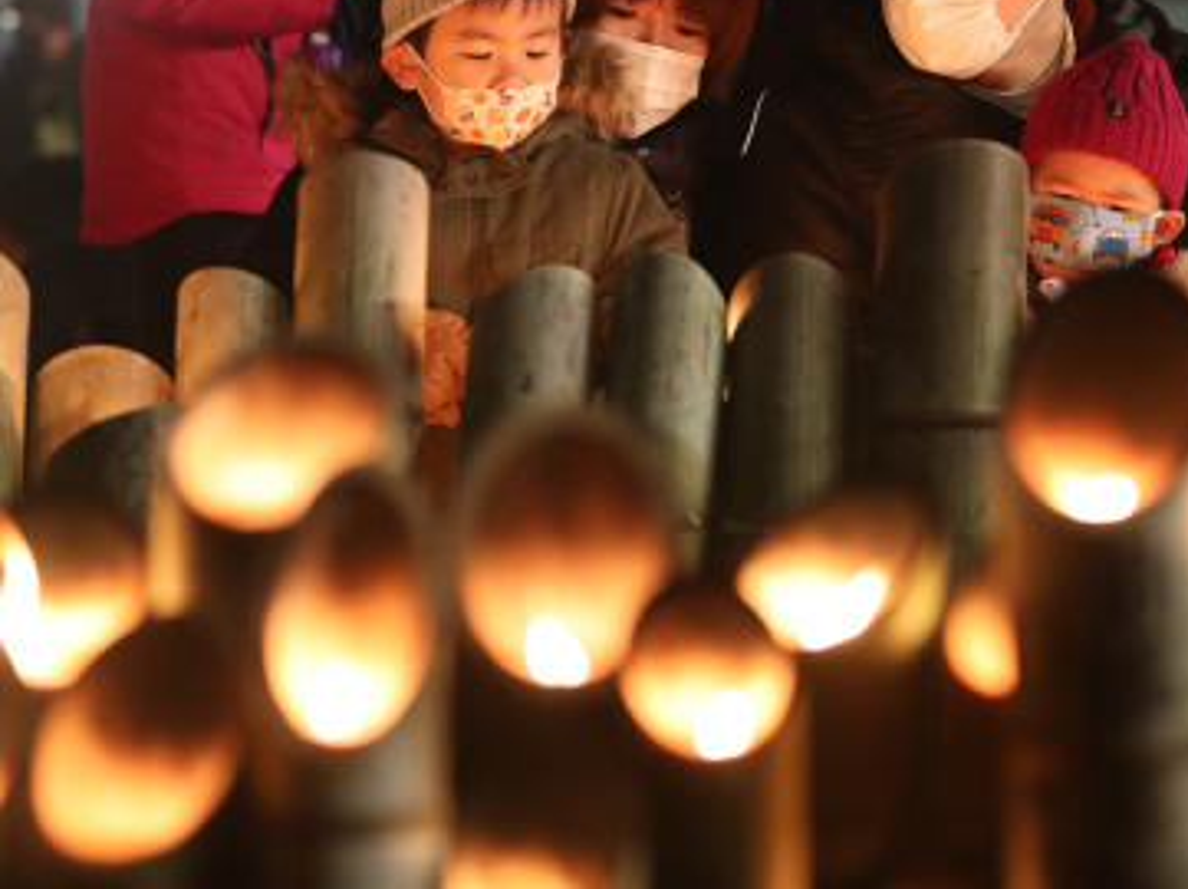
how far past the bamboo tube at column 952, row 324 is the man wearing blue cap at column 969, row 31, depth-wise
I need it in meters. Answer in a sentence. Relative to the camera, the man wearing blue cap at column 969, row 31 is deeper than the bamboo tube at column 952, row 324 by 1.01 m.
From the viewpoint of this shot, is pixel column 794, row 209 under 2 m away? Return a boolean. false
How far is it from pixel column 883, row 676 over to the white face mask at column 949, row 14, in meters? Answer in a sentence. The vector from pixel column 883, row 676 to the white face mask at column 949, row 14 has a length of 1.29 m.
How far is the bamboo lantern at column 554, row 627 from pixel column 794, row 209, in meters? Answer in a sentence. The bamboo lantern at column 554, row 627 and pixel column 794, row 209 are 1.21 m apart.
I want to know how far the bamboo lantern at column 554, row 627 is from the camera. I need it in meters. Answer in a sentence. In this image, the depth of the bamboo lantern at column 554, row 627 is roughly 1.77 m.
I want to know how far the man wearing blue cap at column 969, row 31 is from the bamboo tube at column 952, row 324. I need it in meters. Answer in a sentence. In the real scene, the man wearing blue cap at column 969, row 31 and the bamboo tube at column 952, row 324 are separated by 1.05 m, point to point.
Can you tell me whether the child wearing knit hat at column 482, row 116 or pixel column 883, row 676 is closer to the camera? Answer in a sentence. Looking at the child wearing knit hat at column 482, row 116 and pixel column 883, row 676, what sits nearer the lens is pixel column 883, row 676.
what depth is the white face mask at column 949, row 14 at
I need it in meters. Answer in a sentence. The white face mask at column 949, row 14 sits 3.00 m from the camera.
